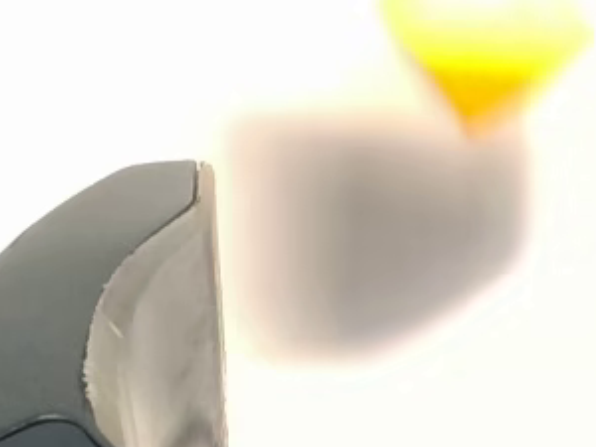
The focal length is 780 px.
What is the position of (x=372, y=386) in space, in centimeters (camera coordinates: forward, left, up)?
(30.4, -2.8, -6.3)

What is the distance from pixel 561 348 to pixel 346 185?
10.2 centimetres

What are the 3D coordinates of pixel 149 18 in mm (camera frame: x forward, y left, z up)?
(249, 48, 66)

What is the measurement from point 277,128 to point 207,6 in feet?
0.150

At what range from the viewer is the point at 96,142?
26.6cm

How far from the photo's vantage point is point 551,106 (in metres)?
0.259

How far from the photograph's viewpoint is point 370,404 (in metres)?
0.307

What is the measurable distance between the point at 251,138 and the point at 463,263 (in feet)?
0.286

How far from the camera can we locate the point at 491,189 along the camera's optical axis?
27.0cm

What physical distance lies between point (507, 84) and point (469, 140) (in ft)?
0.069

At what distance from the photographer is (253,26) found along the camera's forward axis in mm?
250

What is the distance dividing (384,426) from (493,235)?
0.295 feet

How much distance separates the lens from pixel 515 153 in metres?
0.265

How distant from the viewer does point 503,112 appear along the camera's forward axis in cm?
26.0

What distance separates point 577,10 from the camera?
246 mm

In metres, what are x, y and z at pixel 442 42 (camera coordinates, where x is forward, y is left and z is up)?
(0.251, -0.044, 0.056)

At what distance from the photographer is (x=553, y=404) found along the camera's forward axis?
30.5cm
